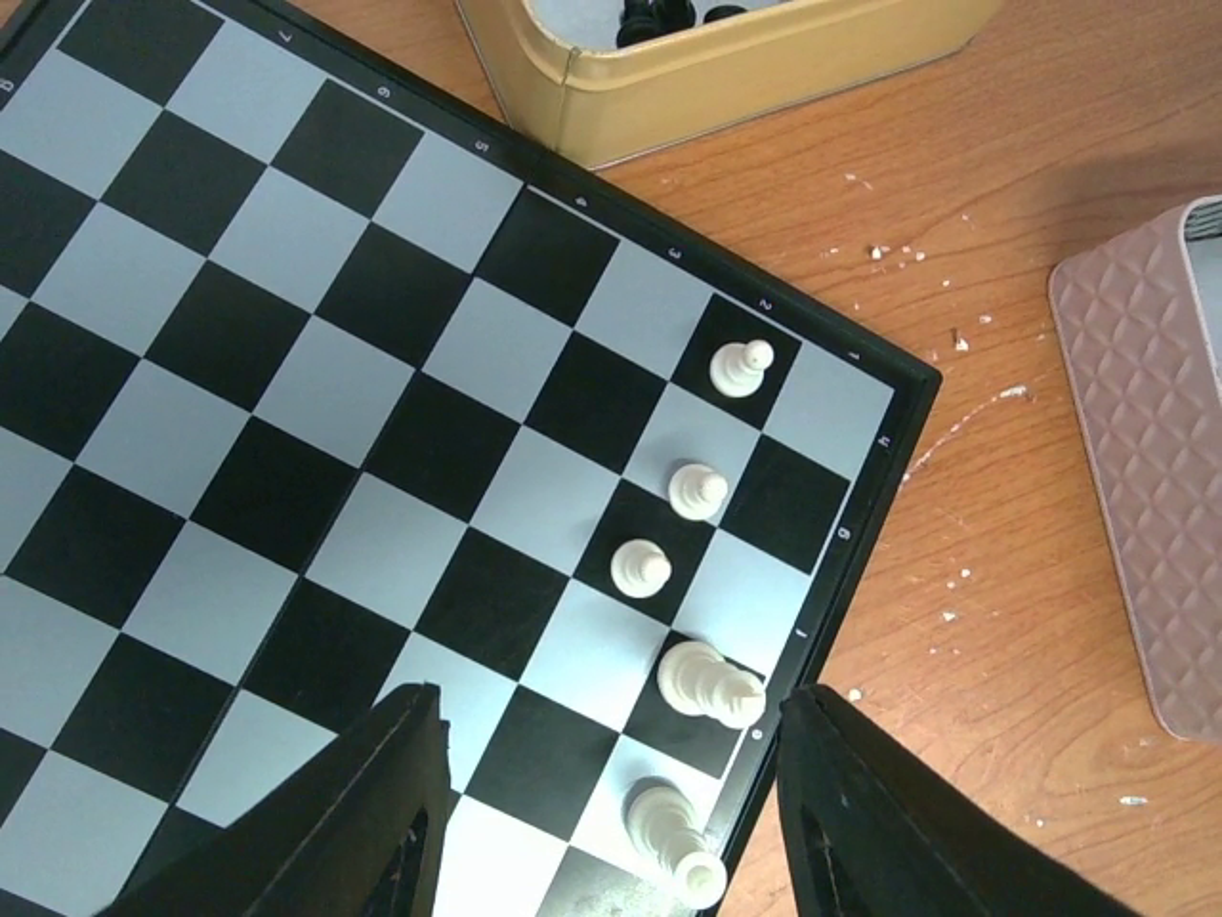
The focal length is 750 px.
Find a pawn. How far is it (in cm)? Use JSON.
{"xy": [736, 371], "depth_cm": 21.4}
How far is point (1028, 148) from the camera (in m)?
0.269
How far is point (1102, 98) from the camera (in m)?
0.277
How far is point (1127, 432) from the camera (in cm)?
24.1
